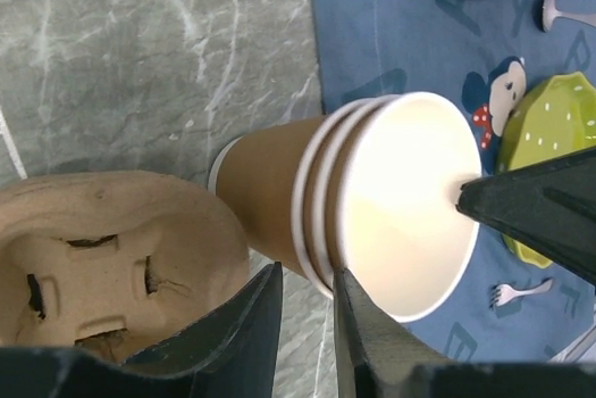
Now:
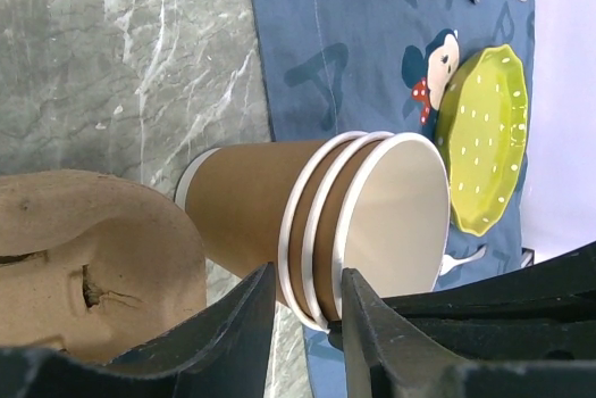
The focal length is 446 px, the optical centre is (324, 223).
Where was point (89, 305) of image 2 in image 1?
[149, 291]
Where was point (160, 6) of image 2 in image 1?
[232, 34]
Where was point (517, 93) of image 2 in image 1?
[591, 122]
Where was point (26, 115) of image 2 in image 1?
[114, 125]
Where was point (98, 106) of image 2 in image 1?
[172, 119]
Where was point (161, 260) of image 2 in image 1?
[211, 255]
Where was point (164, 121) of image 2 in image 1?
[228, 135]
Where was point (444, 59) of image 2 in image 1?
[508, 86]
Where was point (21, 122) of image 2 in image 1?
[109, 130]
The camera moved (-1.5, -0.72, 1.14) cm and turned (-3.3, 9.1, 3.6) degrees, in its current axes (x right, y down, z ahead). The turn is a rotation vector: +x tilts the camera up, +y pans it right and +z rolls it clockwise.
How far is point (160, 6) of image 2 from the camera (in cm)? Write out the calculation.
Same point in image 1: (232, 34)
Lens distortion: small
Without the rotation = (232, 34) rotated by (3.3, -9.1, -3.6) degrees = (138, 1)
Parallax in x = 138 - 160 = -22 px
Pixels from centre = 138 - 324 = -186 px
Depth = (focal length * move right - pixels from centre * move ahead) / parallax = (446 * (-1.5) - (-186) * 1.14) / (-22) = (-669 - (-212.04)) / (-22) = -456.96 / (-22) = 20.8 cm
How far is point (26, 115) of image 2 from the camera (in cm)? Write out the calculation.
Same point in image 1: (114, 125)
Lens distortion: small
Without the rotation = (114, 125) rotated by (3.3, -9.1, -3.6) degrees = (8, 104)
Parallax in x = 8 - 26 = -18 px
Pixels from centre = 8 - 324 = -316 px
Depth = (focal length * move right - pixels from centre * move ahead) / parallax = (446 * (-1.5) - (-316) * 1.14) / (-18) = (-669 - (-360.24)) / (-18) = -308.76 / (-18) = 17.2 cm
